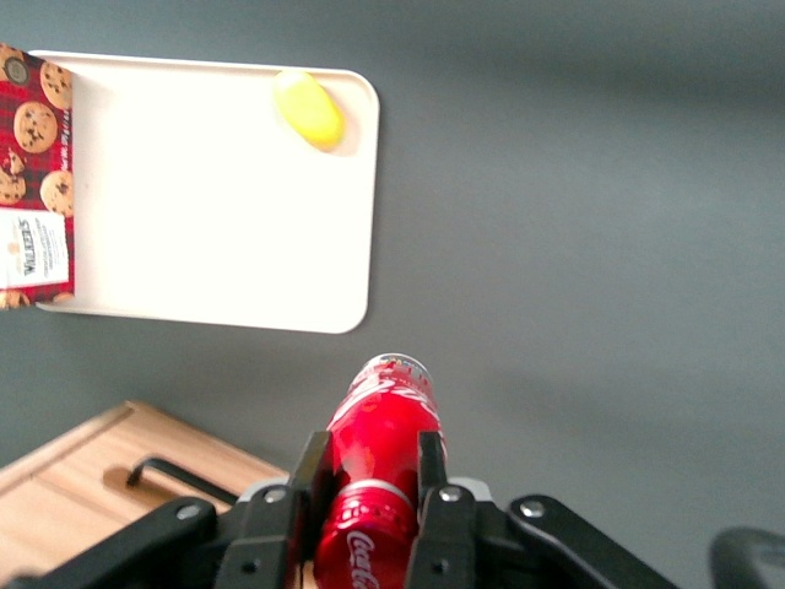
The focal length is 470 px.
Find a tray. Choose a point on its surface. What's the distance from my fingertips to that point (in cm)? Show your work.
Where the fingertips would meet: pixel (368, 457), depth ~ 15.5 cm
Tray: pixel (214, 217), depth ~ 50.1 cm
Forward = object depth - fingertip depth = 50.1 - 15.5 = 34.6 cm
Right of the fingertips ~ -18.6 cm
Down from the fingertips ~ -13.5 cm
Total distance = sqrt(forward**2 + right**2 + down**2) = sqrt(34.6**2 + (-18.6)**2 + (-13.5)**2) = 41.5 cm
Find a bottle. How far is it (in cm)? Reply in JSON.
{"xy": [369, 530], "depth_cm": 11.3}
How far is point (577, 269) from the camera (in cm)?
50.2
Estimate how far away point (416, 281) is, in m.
0.51
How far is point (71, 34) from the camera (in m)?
0.48
